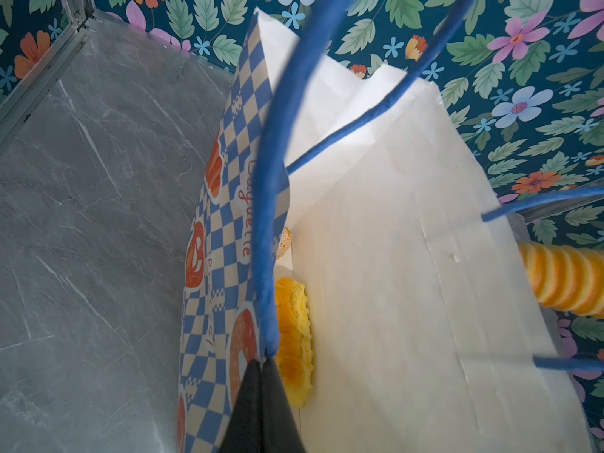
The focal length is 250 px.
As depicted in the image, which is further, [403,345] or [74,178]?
[74,178]

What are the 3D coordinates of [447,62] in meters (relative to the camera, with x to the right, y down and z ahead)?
(0.258, -0.278, 0.508)

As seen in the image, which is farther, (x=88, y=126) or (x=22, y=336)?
(x=88, y=126)

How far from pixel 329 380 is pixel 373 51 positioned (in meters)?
0.51

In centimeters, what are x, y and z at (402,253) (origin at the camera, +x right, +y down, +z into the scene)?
(7.7, 2.0, 21.3)

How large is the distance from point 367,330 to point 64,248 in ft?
1.17

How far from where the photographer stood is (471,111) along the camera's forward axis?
1.934ft

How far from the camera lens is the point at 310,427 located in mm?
286

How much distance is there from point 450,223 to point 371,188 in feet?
0.25

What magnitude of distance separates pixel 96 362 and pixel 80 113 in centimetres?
33.3

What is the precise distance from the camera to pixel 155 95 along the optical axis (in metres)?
0.41

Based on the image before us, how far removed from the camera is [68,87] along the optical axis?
0.34 m

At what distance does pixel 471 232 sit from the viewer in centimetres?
17.1

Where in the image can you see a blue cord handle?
(268, 196)

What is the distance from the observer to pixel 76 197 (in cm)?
29.5

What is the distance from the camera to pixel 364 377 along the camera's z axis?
23.2 centimetres

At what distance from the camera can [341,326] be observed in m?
0.27
